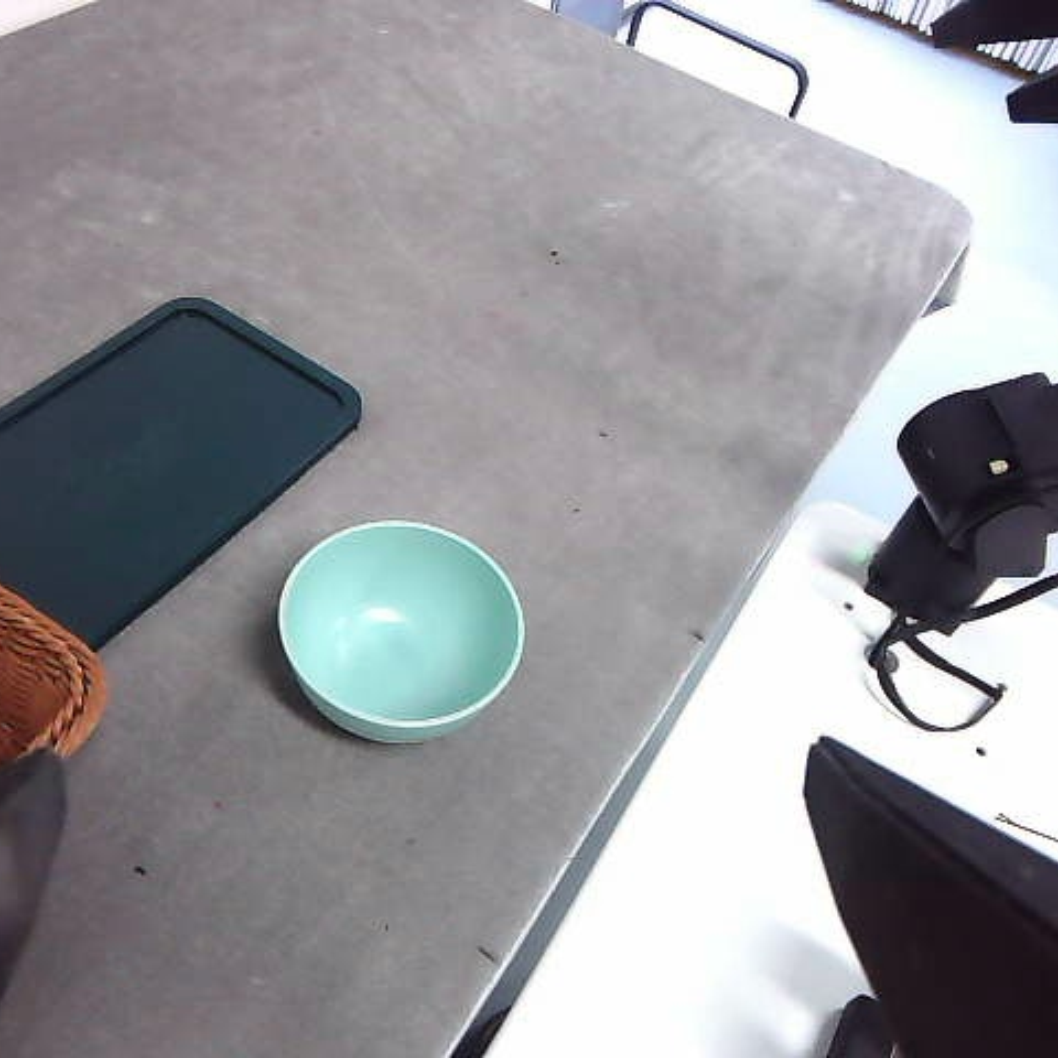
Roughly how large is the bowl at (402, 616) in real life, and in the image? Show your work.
Physical size ≈ 11.9 cm
Edge pixels: (292, 665), (514, 591)
Apparent size = sqrt((514 - 292)^2 + (665 - 591)^2) = 234 px
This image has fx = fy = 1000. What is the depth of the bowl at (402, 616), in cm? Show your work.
Depth = focal length * physical size / apparent size = 1000 * 11.9 / 234 = 50.9 cm
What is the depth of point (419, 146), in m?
0.864
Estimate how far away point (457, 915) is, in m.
0.455
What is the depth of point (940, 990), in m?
0.095
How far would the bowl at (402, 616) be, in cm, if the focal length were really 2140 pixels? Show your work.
Depth = focal length * physical size / apparent size = 2140 * 11.9 / 234 = 108.8 cm
